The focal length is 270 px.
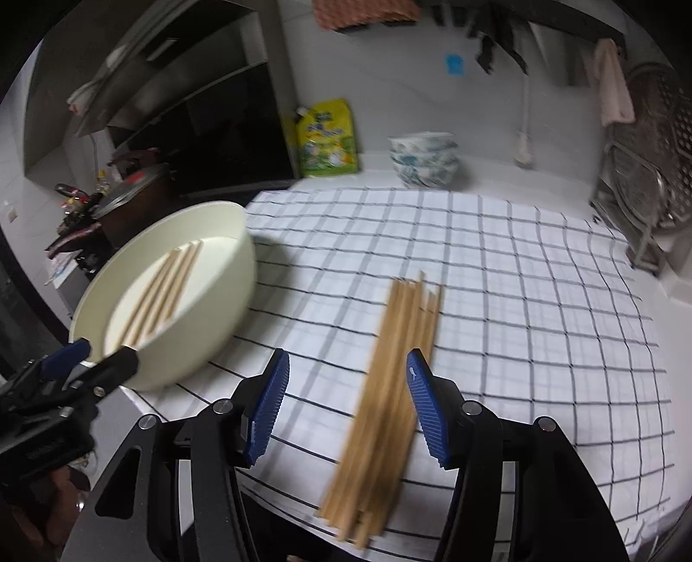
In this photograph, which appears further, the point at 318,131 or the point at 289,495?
the point at 318,131

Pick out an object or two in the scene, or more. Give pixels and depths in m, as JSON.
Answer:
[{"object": "yellow pouch", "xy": [329, 138], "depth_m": 0.501}, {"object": "checked cloth", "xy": [498, 277], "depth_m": 0.267}]

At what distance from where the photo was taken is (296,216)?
1.375ft

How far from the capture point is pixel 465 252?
30.2 centimetres

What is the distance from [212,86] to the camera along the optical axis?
0.40 metres

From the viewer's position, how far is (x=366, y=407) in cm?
19.0

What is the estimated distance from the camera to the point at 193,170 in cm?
60.7

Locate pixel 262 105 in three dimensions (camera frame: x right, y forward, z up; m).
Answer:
(-0.175, 0.425, 0.392)

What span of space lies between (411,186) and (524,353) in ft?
1.08

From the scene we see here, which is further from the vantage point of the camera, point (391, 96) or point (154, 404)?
point (391, 96)

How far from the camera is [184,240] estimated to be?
0.37m

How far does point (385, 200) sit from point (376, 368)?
282mm

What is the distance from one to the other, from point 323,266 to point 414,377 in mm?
232

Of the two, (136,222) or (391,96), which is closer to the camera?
(136,222)

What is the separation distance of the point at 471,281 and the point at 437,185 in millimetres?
215

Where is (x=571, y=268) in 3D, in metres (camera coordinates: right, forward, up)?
(0.292, 0.253, 0.034)

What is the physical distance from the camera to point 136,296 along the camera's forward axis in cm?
30.8

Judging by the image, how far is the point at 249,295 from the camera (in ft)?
0.90
